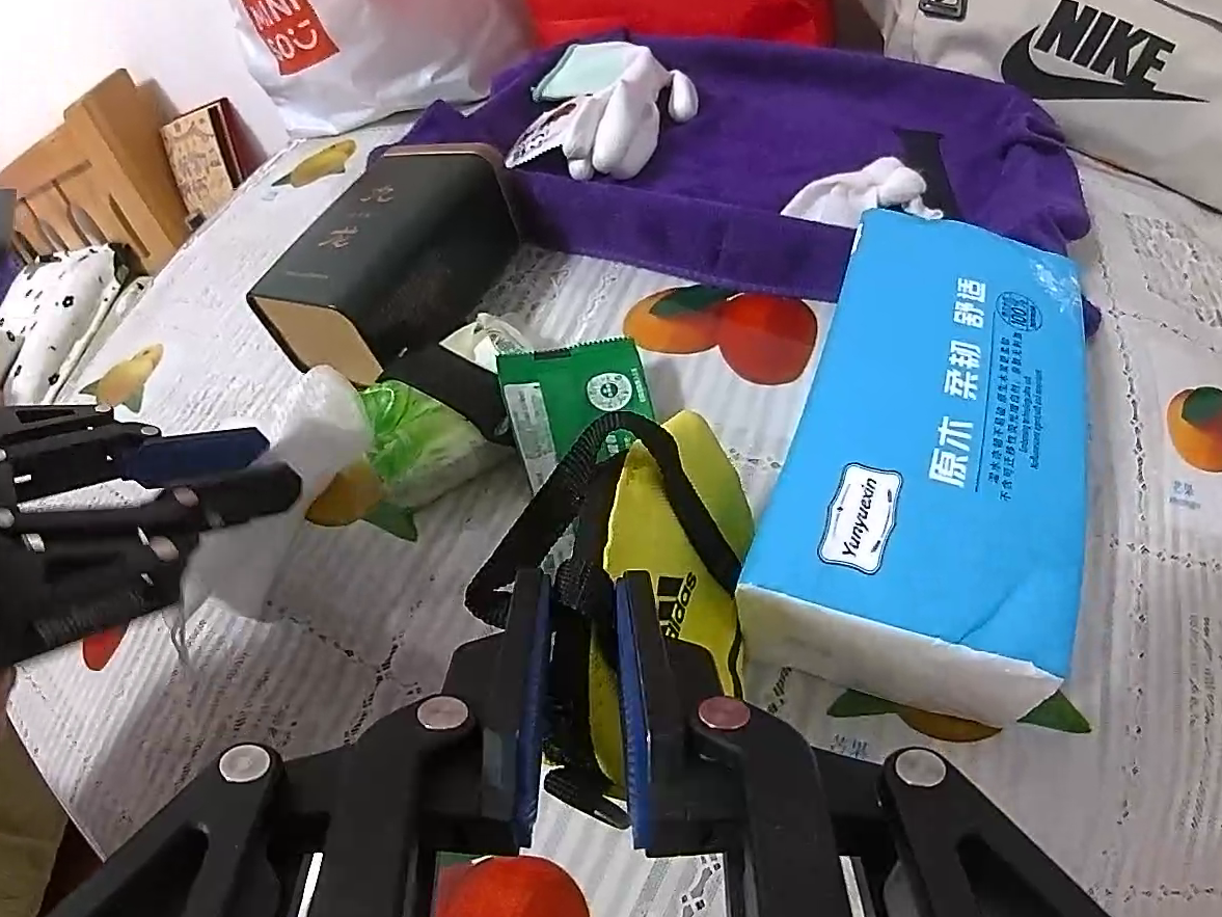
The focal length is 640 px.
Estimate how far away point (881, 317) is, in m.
0.18
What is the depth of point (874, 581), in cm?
13.1
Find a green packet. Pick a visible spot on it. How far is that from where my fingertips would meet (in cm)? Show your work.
Where the fingertips would meet: pixel (587, 602), depth: about 12.9 cm
Green packet: pixel (560, 392), depth: about 23.6 cm
Ahead = object depth - fingertip depth = 23.6 - 12.9 = 10.7 cm
Right of the fingertips: about -0.9 cm
Down from the fingertips: about -4.9 cm
Distance = sqrt(ahead^2 + right^2 + down^2) = sqrt(10.7^2 + (-0.9)^2 + (-4.9)^2) = 11.8 cm
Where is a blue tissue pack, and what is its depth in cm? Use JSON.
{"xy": [912, 565], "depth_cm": 13.0}
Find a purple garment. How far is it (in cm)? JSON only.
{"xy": [790, 115], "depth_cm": 35.5}
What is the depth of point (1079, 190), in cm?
23.1
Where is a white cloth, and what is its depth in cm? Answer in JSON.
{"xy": [837, 199], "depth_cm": 26.5}
